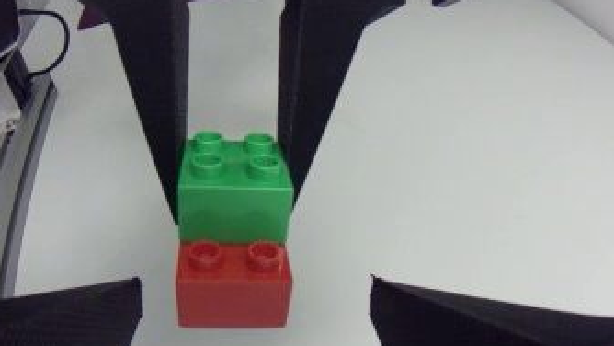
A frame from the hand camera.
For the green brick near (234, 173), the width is 3 cm.
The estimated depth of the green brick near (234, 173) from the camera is 12 cm.
